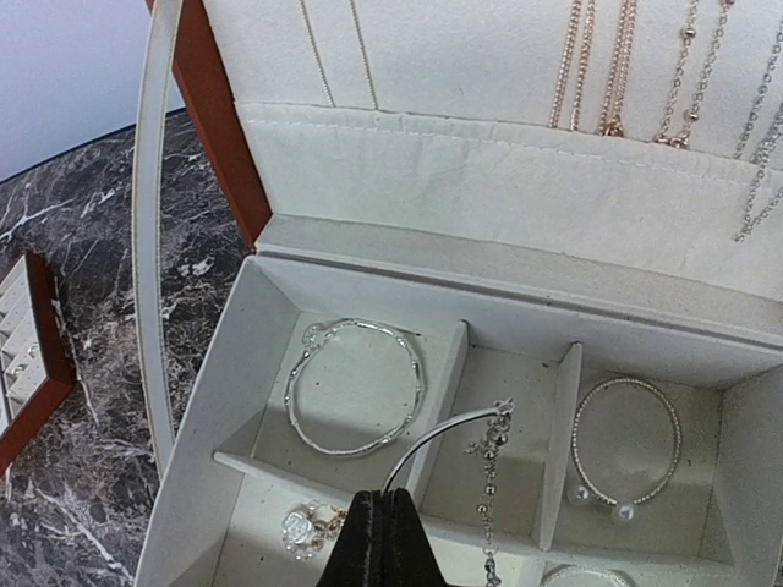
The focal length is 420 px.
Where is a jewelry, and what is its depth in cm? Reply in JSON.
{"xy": [319, 333], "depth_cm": 20.3}
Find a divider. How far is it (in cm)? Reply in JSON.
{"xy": [569, 372], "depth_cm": 14.7}
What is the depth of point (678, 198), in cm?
10.4
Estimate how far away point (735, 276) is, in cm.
11.3
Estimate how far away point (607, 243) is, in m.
0.126
